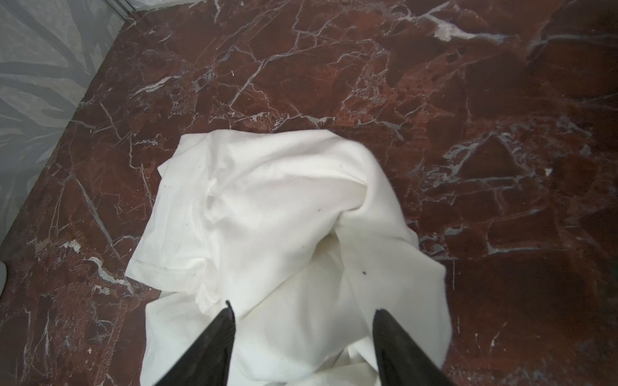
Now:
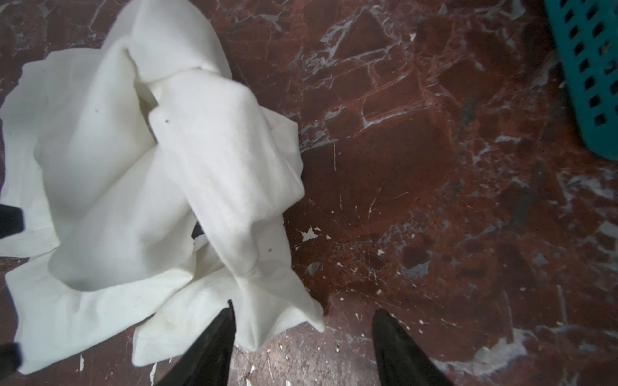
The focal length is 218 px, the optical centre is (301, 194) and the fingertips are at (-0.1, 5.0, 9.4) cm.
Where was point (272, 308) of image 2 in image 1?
out of view
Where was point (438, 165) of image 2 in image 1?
[579, 317]
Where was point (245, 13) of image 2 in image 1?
[368, 117]
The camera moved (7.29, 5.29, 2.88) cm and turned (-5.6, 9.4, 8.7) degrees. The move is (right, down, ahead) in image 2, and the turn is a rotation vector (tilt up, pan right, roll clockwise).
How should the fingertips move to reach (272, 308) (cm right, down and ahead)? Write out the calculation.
Match in image 1: out of view, so can't triangulate
Depth by eye: about 12.6 cm
Right of the camera: about -1.7 cm
Down from the camera: about 6.2 cm
Offset = (right, down, depth) - fingertips = (-1.7, 6.2, 12.6) - (-0.1, 5.0, 9.4) = (-1.6, 1.2, 3.2) cm
Between the fingers? no
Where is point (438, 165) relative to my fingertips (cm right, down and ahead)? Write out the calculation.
Match in image 1: (579, 317)
Lens distortion: small, but non-square pixels can throw off triangulation
Depth by eye: about 15.3 cm
Right of the camera: about 9.7 cm
Down from the camera: about -1.9 cm
Offset = (right, down, depth) - fingertips = (9.7, -1.9, 15.3) - (-0.1, 5.0, 9.4) = (9.8, -6.9, 5.9) cm
Between the fingers? no
